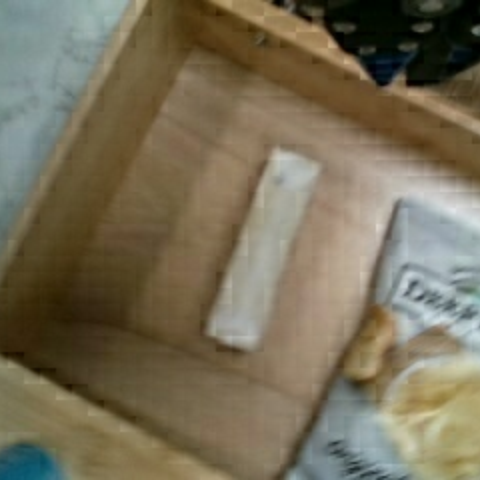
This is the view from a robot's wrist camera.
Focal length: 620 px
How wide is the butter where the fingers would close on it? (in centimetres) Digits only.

3.1

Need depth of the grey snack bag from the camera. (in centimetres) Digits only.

33.4

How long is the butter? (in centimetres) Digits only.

11.8

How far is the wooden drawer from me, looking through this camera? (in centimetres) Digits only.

34.2

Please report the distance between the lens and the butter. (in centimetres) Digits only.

35.5

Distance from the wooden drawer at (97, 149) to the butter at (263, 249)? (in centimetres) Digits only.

10.8

